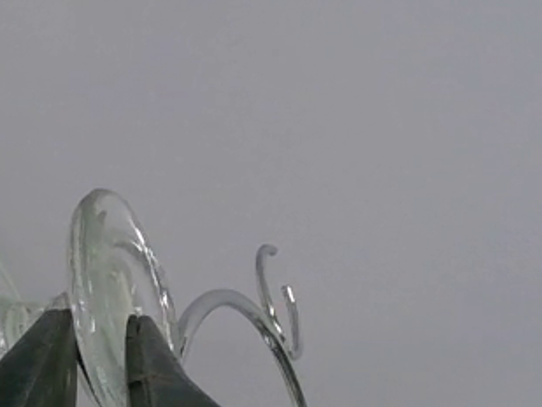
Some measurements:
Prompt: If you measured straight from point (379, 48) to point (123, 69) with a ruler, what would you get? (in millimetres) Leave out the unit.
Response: 169

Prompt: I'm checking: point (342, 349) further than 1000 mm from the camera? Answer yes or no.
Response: no

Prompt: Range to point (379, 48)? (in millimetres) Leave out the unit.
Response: 517

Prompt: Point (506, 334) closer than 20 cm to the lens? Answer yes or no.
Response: no

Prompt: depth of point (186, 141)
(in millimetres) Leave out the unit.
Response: 526

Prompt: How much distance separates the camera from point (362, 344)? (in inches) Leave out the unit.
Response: 21.6

